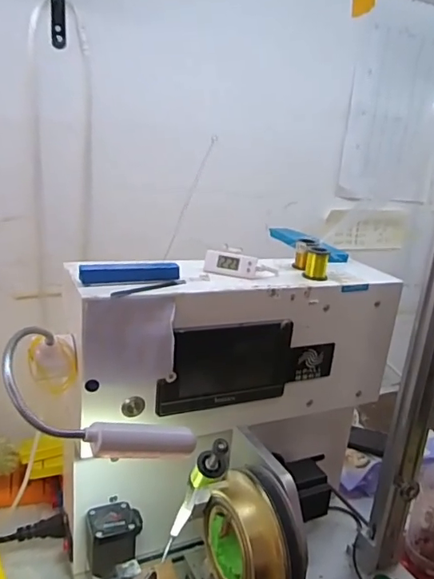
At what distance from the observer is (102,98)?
670 mm

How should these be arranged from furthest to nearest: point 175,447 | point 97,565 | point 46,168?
point 46,168 → point 97,565 → point 175,447

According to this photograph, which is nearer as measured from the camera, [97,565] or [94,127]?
[97,565]

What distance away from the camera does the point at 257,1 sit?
0.717 metres

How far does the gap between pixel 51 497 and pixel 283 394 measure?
0.362 m

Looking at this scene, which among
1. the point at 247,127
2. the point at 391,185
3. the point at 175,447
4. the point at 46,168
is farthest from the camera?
the point at 391,185

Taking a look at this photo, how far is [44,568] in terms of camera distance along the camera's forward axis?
572mm

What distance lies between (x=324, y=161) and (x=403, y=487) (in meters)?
0.513

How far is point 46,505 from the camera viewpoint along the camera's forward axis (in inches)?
26.61

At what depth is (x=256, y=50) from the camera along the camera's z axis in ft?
2.440

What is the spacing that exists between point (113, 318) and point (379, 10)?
0.654 metres

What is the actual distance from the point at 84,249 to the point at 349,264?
354 mm

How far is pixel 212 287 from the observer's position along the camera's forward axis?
1.516ft

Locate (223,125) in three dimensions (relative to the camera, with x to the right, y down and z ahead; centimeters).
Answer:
(1.0, -24.2, 76.6)

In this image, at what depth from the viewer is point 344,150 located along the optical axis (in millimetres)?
829

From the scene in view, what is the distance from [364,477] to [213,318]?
0.403 m

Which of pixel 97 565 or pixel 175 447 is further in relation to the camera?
pixel 97 565

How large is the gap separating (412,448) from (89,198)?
50.3cm

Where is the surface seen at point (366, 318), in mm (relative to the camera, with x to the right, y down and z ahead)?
(165, 32, 553)

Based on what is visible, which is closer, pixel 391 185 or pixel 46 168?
pixel 46 168

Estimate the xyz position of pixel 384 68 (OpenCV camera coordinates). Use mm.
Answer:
(266, -351, 811)

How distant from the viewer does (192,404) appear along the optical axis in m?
0.483

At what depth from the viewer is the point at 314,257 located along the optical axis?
0.525m
